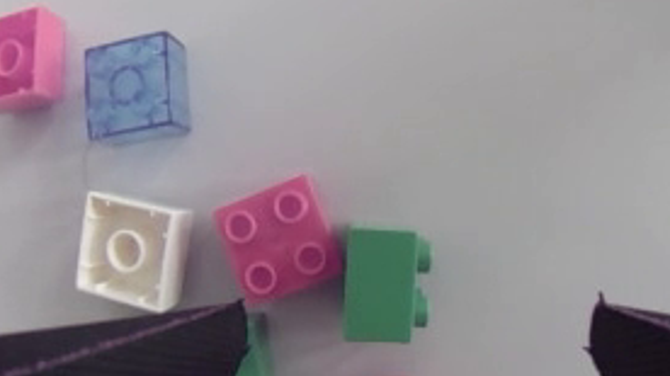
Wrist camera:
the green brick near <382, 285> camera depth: 146mm
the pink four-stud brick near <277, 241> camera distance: 161mm
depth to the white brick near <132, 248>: 170mm
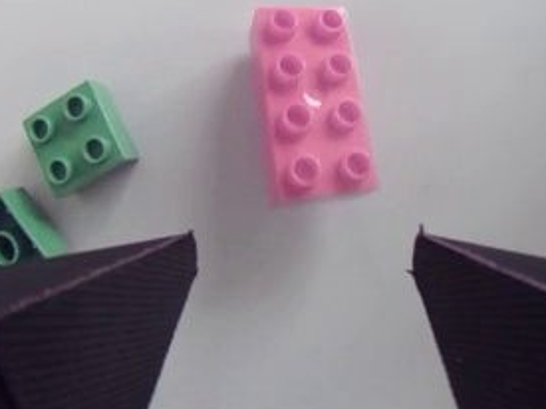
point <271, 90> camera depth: 141mm
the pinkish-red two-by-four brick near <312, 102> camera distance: 142mm
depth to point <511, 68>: 164mm
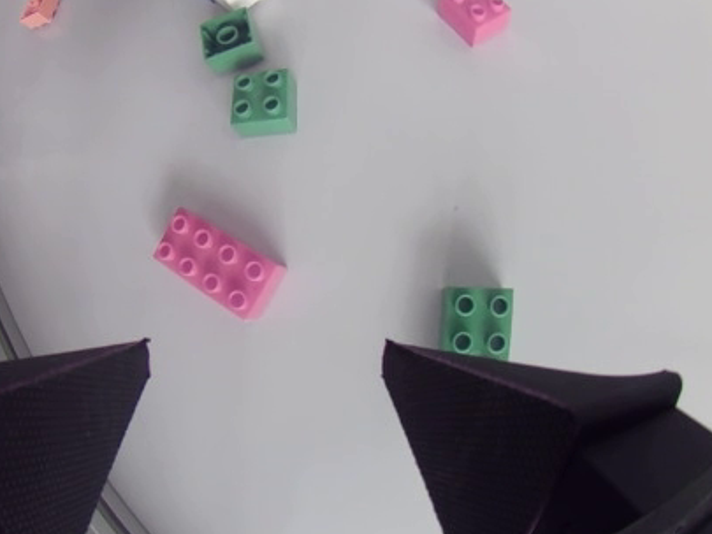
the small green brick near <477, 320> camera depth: 171mm
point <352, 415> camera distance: 192mm
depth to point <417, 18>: 206mm
